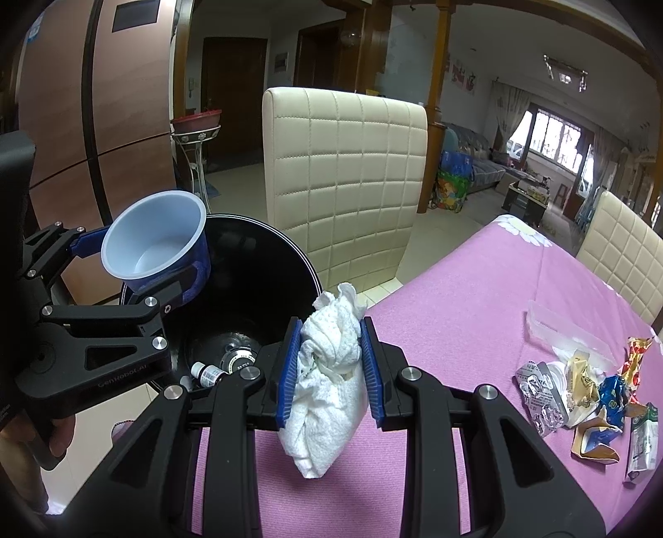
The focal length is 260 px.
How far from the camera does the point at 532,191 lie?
2.360 m

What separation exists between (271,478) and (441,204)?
107.29 inches

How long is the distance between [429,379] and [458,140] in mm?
4366

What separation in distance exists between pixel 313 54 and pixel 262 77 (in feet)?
3.296

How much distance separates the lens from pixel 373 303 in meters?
0.667

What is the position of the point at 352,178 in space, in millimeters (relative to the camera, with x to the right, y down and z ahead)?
(40, -168, 473)

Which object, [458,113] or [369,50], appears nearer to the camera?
[369,50]

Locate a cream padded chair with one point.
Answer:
(344, 182)

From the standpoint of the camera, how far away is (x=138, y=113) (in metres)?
0.718

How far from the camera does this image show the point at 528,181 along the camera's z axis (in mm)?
3273

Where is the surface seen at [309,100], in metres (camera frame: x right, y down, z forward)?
(-0.036, -0.270, 0.355)

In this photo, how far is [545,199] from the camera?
229.1cm

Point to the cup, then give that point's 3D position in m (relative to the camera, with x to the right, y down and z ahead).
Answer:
(156, 244), at (-0.145, -0.017, 0.176)

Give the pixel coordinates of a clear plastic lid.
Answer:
(568,335)

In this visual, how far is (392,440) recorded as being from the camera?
0.461 ft

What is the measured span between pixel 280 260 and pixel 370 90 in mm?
2584

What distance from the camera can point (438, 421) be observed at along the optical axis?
5.5 cm

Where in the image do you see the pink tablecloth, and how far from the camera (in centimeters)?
[456, 315], 24.0 centimeters

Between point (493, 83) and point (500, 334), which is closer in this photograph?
point (500, 334)

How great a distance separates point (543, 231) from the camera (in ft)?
8.017

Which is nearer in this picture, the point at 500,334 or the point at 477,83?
the point at 500,334

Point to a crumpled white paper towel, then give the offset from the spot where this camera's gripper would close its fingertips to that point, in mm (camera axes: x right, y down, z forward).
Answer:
(327, 385), offset (-2, 12, -33)
